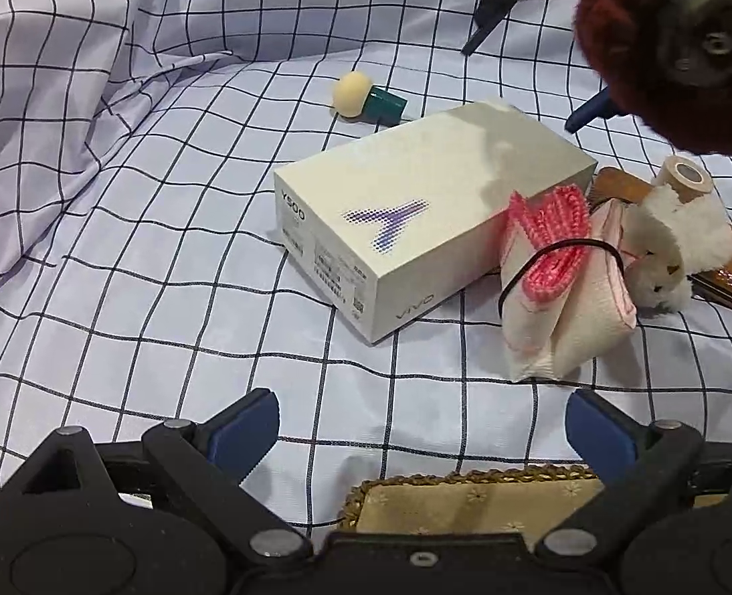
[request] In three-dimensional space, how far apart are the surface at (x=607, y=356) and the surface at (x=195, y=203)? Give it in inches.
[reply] 10.4 inches.
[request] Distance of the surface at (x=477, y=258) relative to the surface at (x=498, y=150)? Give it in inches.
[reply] 2.8 inches.
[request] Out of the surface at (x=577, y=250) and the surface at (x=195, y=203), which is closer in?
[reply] The surface at (x=577, y=250).
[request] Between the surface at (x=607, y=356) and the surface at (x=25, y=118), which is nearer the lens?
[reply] The surface at (x=607, y=356).
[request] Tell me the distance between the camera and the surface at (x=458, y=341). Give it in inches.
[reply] 9.9 inches.
